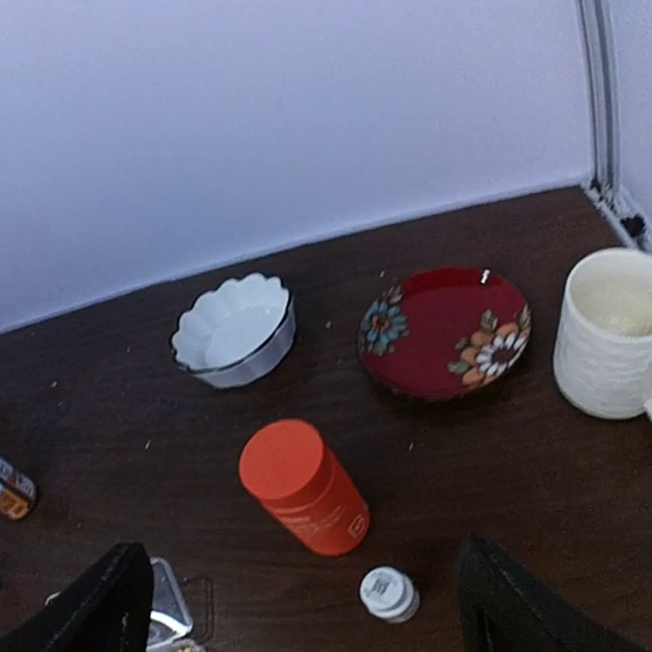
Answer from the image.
How far should the end effector advance along its axis to be level with the lid at pixel (x=284, y=467) in cm?
Answer:
12.9 cm
Measure the sideways offset of the lid at pixel (x=284, y=467) from the jaws. Answer in cm.
Answer:
0.8 cm to the left
